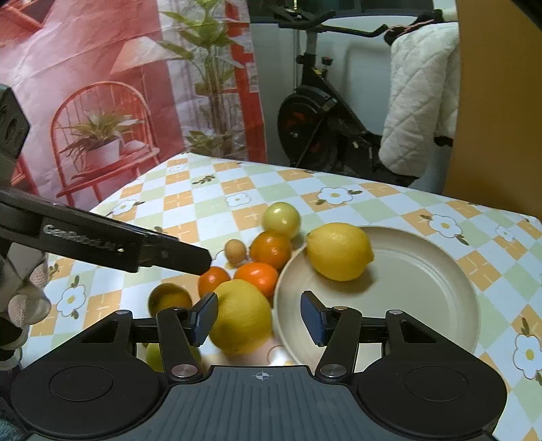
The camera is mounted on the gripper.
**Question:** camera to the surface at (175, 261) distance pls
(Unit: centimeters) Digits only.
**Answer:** 14.3

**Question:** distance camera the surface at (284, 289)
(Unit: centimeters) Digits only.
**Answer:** 22.3

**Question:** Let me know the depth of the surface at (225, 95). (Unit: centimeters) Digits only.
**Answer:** 93.7

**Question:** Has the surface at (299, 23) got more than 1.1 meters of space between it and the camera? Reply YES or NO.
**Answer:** NO

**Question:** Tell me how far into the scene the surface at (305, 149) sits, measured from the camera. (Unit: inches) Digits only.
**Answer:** 49.9

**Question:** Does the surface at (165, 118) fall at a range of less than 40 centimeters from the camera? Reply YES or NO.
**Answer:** NO

